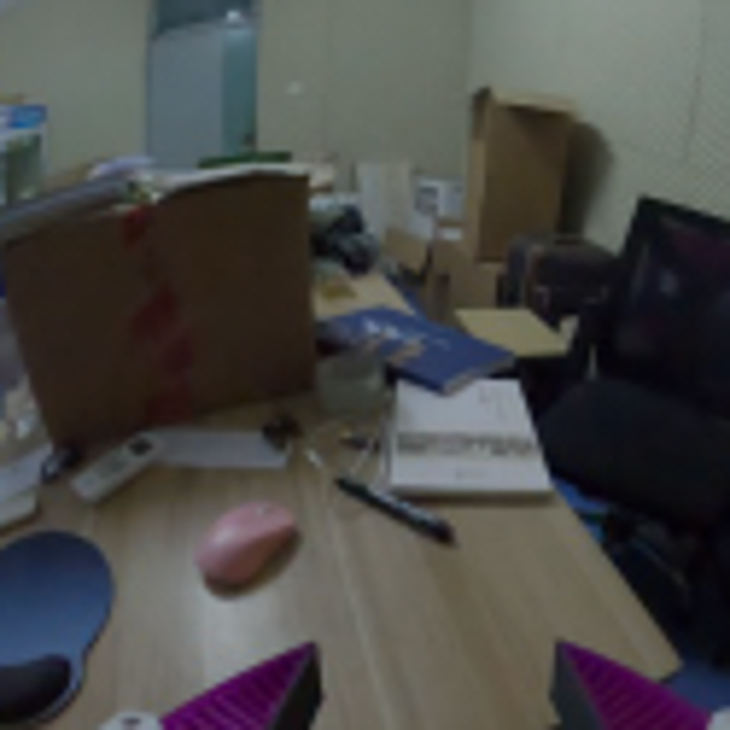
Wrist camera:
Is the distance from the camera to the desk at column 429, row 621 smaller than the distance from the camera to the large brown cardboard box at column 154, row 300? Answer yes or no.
Yes.
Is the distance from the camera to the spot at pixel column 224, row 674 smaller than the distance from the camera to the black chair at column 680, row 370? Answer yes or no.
Yes.
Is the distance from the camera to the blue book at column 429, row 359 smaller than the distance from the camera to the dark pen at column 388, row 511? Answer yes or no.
No.
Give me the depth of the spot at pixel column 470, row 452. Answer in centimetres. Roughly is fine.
Roughly 56 cm.
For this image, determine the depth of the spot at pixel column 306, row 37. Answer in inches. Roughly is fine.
Roughly 129 in.
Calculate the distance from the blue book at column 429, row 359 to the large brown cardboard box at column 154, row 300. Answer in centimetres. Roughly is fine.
Roughly 40 cm.
